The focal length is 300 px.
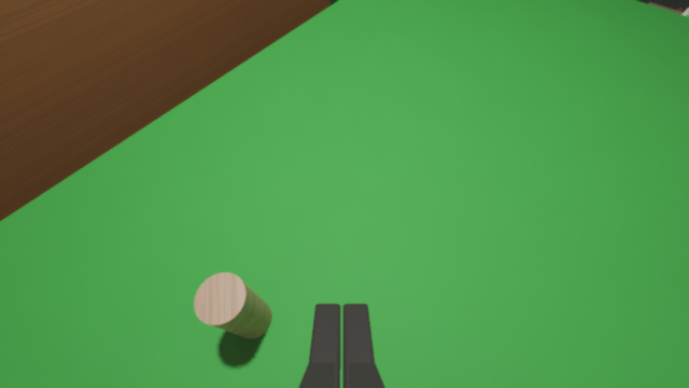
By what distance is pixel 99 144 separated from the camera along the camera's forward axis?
0.557 meters

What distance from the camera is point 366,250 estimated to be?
0.809 feet

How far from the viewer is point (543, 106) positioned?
336mm

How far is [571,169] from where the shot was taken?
0.291 meters

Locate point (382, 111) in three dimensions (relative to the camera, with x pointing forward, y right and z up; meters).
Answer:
(0.329, 0.042, 0.091)

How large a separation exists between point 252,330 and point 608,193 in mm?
330

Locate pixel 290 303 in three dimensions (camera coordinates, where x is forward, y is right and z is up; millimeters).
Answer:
(225, -41, -82)

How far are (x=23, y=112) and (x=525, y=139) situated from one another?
68.7 centimetres

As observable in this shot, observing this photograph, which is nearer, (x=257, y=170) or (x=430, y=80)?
(x=257, y=170)

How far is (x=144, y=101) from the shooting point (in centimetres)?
58.1

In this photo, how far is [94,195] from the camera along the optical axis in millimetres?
270

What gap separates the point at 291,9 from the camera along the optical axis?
0.745 m

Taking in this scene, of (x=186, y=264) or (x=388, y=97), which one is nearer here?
(x=186, y=264)

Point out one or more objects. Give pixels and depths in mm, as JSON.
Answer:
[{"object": "cylinder", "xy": [231, 306], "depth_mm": 155}]

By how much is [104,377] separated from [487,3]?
0.606 m

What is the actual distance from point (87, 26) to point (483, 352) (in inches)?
25.80

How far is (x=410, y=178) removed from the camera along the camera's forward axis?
284 millimetres
